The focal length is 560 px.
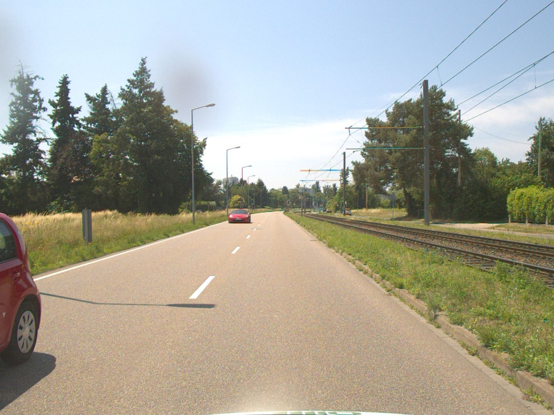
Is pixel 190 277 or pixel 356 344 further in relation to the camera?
pixel 190 277

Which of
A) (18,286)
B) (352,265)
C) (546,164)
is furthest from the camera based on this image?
(546,164)

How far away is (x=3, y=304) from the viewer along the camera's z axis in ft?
16.2

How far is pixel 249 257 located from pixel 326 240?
7417 millimetres

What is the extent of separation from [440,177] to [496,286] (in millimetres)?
54411

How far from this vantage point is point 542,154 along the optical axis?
60.8 meters

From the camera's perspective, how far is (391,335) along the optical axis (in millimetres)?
6779

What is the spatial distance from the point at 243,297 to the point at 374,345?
3.50 m

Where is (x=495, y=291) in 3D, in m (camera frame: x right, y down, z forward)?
(3.24, 1.18, 8.24)

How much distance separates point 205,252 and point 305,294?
9.71 meters

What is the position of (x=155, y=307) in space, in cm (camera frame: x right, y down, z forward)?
(-185, 146, 857)

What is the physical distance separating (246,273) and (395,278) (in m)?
3.88

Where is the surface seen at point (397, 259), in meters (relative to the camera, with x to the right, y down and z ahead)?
(3.01, 1.24, 13.93)

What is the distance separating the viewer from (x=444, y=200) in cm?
6247

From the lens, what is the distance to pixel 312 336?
671cm

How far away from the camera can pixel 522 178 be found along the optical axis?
5663cm

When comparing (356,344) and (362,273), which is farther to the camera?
(362,273)

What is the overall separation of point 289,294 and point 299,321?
2.22m

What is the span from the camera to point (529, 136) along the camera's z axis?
2482 inches

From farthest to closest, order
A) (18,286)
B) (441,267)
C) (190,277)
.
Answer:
(190,277) > (441,267) > (18,286)

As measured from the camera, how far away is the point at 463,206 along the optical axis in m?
58.1

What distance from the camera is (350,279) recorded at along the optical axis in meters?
12.0

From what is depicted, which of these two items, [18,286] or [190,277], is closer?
[18,286]
